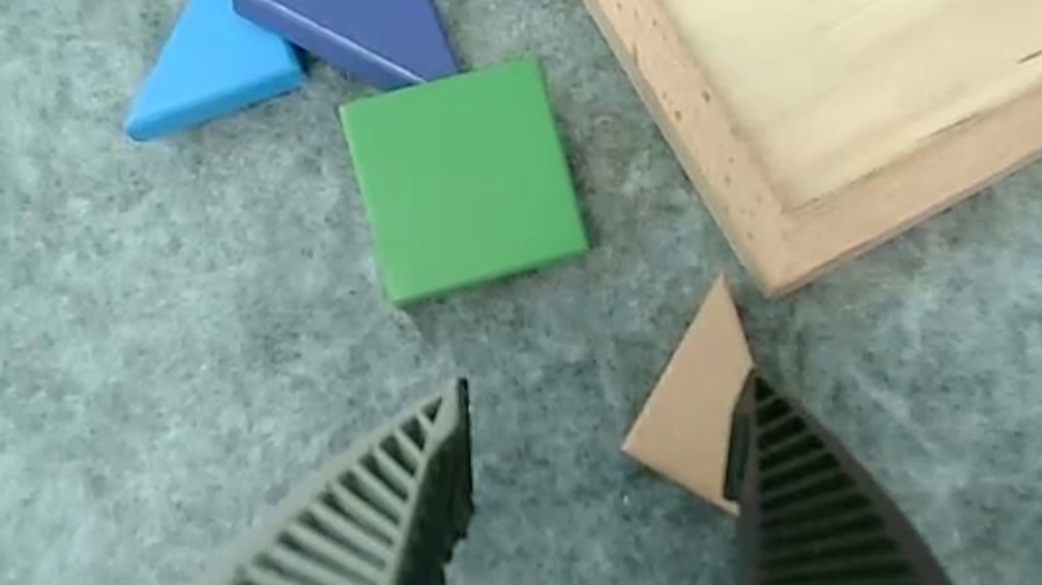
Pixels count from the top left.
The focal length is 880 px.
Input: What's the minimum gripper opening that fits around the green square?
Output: 30 mm or so.
